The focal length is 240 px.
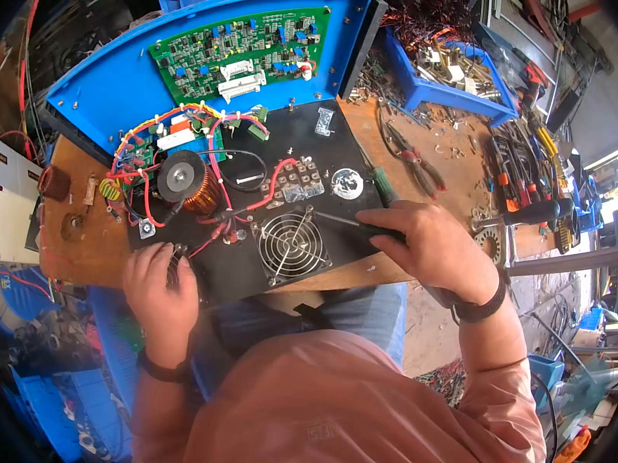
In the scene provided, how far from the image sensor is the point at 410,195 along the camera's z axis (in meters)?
0.373

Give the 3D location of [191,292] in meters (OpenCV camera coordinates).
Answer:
(-0.131, 0.068, 0.236)

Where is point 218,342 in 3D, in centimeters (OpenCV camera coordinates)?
(-18.4, 22.5, 42.0)

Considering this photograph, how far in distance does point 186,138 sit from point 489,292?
1.289ft

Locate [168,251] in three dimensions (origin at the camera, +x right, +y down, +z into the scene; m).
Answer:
(-0.168, 0.025, 0.249)

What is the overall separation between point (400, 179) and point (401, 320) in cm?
32.9

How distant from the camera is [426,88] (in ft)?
1.098

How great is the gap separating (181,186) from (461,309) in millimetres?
323

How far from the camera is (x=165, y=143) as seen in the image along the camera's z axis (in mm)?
250

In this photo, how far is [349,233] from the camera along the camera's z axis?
328 millimetres

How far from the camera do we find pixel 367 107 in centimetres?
39.3

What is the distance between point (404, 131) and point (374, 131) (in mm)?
68

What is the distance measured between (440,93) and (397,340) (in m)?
0.530

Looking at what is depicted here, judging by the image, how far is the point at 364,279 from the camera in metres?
0.347

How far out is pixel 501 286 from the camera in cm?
18.8

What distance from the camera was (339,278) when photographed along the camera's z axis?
34.2 centimetres

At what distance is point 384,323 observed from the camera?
0.476 meters
